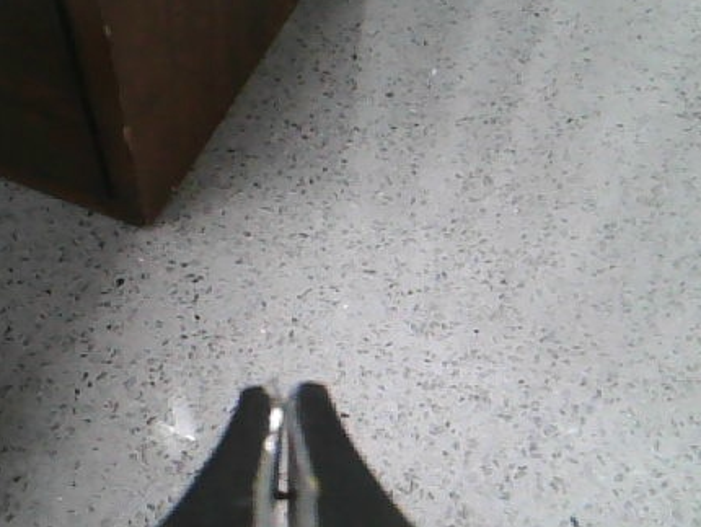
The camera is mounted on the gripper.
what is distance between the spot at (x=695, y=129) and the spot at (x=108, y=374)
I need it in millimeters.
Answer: approx 247mm
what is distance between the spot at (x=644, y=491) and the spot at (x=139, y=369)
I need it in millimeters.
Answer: approx 159mm
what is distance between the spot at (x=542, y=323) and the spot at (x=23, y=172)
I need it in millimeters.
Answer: approx 192mm
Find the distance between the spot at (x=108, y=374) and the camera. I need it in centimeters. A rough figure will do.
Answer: The spot at (x=108, y=374) sits about 26cm away.
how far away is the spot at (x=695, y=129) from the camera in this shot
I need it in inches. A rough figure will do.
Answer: Its depth is about 13in.
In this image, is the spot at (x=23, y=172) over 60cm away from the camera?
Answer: No.
